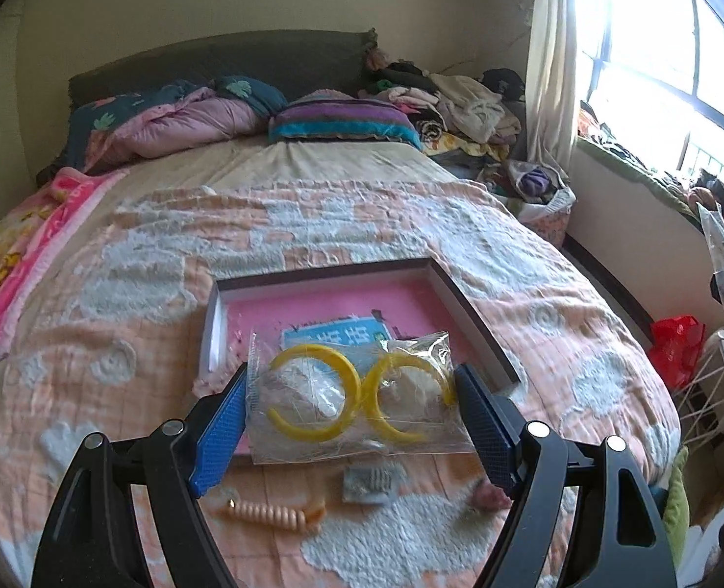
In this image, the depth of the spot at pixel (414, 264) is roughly 42.3 cm.
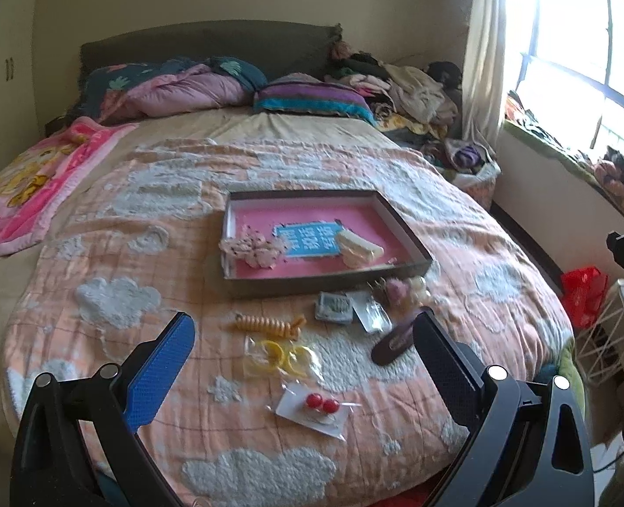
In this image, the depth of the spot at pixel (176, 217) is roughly 44.9 cm.
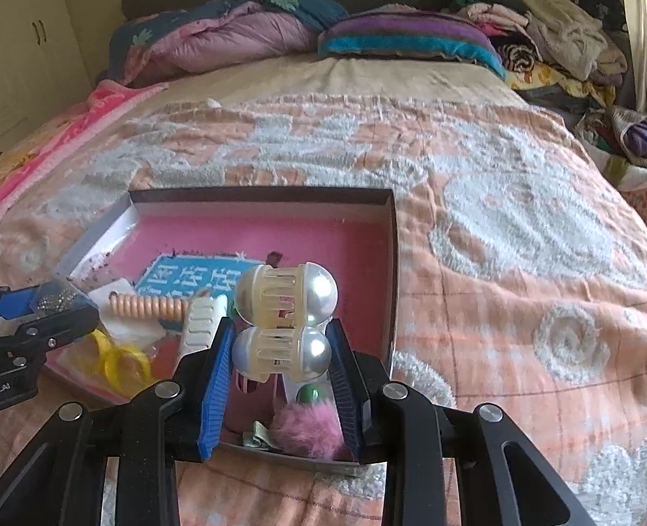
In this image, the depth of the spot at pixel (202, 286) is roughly 25.6 cm.
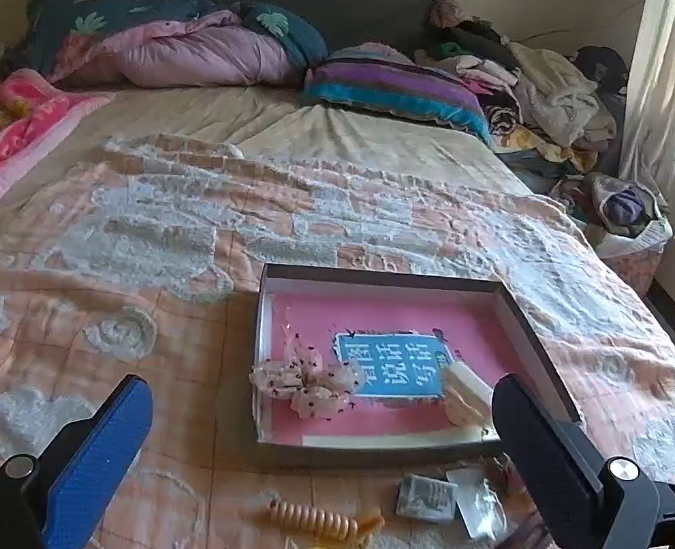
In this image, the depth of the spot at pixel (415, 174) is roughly 87.1 cm.
